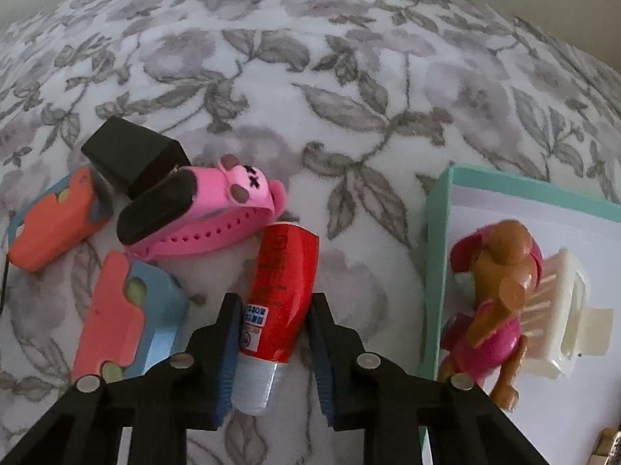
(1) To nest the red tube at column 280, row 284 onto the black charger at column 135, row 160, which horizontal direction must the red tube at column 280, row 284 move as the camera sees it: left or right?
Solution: left
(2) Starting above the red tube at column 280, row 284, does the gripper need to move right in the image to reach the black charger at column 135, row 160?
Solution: no
